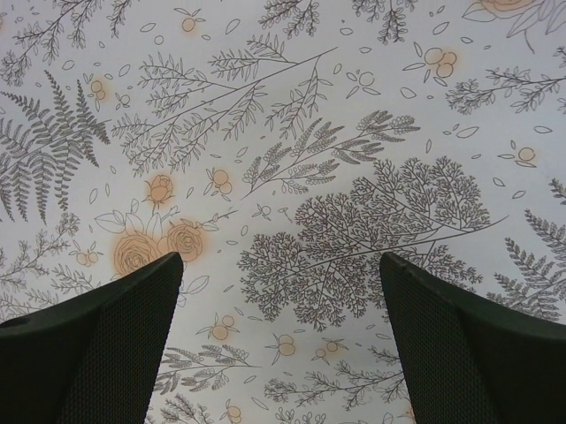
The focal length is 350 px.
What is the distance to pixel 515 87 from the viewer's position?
7.06 inches

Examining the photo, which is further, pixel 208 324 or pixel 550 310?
pixel 208 324

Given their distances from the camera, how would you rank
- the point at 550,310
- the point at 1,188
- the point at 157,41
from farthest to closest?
the point at 1,188
the point at 157,41
the point at 550,310

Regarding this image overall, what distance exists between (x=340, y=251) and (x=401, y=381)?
0.090 meters

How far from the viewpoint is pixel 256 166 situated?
0.217 metres

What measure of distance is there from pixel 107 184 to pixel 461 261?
0.236m

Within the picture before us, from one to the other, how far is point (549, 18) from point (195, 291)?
0.835 ft

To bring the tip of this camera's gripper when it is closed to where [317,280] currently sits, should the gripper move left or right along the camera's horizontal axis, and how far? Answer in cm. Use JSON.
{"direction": "right", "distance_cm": 2.3}

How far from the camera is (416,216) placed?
19.9 cm

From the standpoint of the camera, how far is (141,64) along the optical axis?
8.91 inches

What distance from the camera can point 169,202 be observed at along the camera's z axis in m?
0.235

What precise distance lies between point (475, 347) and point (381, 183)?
136 millimetres

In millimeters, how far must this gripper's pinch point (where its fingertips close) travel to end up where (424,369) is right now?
69

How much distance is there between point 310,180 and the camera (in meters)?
0.211

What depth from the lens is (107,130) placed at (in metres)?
0.239

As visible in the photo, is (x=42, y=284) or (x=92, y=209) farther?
(x=42, y=284)

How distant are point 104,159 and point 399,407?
25.7 centimetres

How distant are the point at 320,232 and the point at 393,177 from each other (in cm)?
5.4

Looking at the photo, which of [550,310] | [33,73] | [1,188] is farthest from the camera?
[1,188]

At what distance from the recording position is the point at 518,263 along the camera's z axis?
7.49 inches

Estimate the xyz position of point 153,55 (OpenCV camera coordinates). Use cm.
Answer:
(-8.4, -10.4, 22.3)

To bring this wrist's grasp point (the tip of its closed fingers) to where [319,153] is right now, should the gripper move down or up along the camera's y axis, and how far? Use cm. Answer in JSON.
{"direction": "up", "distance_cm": 5.6}

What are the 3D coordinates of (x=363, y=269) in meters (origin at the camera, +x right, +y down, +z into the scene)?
(0.048, 0.033, 0.211)

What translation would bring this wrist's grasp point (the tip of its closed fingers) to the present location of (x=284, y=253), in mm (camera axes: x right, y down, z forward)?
(2, 4, 72)

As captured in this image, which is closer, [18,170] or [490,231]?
[490,231]

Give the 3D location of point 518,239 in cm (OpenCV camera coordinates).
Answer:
(12.9, 1.3, 18.9)

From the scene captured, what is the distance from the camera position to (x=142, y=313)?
107mm
